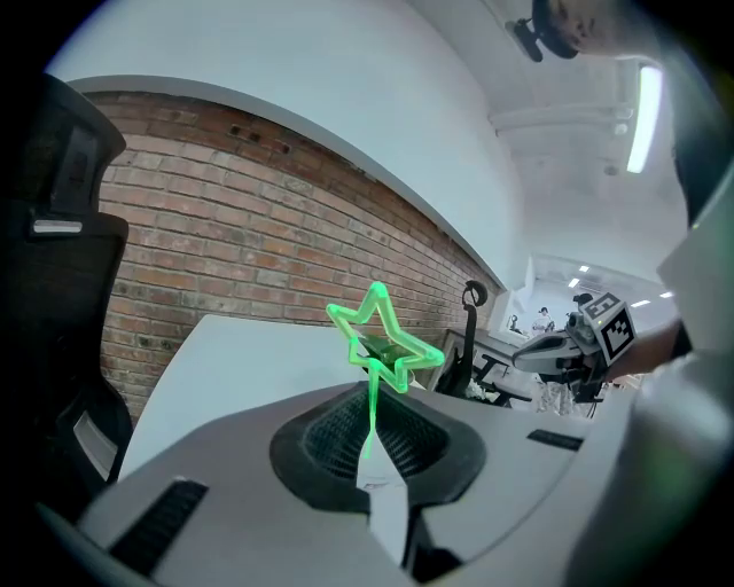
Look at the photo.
The surface at (340, 150) — depth? ~52.8 centimetres
The surface at (471, 235) — depth? ~109.8 centimetres
The surface at (445, 219) — depth? ~87.5 centimetres
The surface at (505, 318) — depth? ~224.5 centimetres
